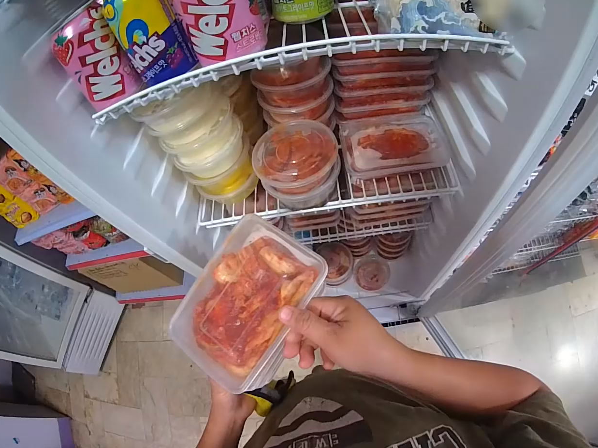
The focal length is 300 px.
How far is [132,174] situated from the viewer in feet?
1.143

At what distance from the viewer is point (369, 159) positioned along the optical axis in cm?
46.3

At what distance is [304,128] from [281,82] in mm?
77

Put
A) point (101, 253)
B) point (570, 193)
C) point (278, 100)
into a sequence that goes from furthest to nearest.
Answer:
point (101, 253)
point (278, 100)
point (570, 193)

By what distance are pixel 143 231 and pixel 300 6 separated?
0.351m

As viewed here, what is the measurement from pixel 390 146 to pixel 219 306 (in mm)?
358

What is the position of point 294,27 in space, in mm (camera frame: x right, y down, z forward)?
(-16, -302, 385)

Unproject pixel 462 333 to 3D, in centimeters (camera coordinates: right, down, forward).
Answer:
(76.2, 50.8, 118.1)

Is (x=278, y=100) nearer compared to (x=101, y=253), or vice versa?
(x=278, y=100)

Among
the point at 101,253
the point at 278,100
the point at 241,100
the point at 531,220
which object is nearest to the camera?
the point at 531,220

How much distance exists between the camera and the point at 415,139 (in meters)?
0.460

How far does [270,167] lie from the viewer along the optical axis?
404 mm

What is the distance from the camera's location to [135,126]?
0.340 metres

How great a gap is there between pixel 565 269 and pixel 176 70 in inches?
73.17

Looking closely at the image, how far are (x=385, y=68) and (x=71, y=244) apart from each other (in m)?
1.259

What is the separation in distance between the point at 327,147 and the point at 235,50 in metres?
0.206

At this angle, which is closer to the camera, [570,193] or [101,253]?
[570,193]

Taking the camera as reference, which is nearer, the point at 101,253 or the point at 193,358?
the point at 193,358

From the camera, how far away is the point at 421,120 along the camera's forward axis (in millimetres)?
470

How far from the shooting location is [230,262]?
32.9cm

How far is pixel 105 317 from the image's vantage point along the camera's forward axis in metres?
1.406

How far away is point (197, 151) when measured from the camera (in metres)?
0.394

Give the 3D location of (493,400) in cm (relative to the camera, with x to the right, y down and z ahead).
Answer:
(20.1, 18.3, 22.1)
